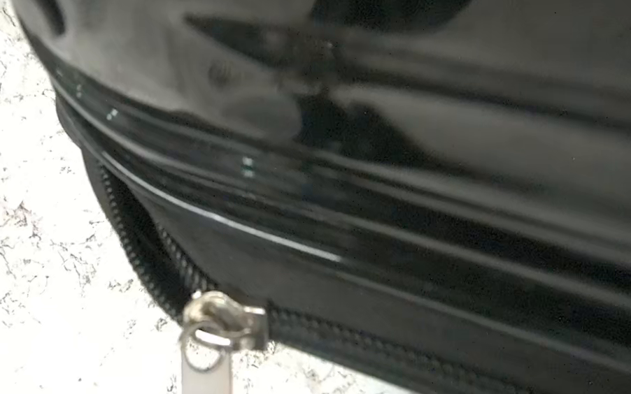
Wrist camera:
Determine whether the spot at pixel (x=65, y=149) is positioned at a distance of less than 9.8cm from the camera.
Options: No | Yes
No
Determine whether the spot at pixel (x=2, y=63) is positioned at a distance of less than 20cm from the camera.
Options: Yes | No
No
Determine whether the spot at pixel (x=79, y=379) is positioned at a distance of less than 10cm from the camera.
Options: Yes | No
No
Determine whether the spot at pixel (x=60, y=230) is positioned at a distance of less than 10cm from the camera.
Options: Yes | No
No
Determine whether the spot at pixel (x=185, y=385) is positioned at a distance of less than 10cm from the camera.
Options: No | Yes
Yes
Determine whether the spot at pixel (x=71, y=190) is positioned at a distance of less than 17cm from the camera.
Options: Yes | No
No
